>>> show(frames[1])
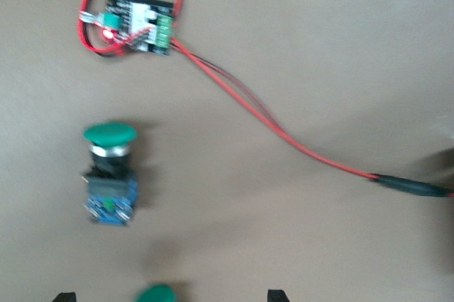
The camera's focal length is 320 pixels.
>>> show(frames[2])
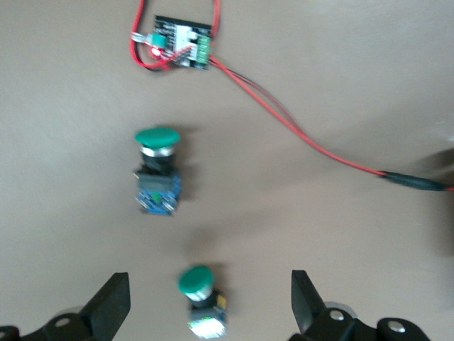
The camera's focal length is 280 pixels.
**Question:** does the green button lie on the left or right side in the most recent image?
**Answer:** Left.

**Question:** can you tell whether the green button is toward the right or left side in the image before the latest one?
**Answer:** Left.

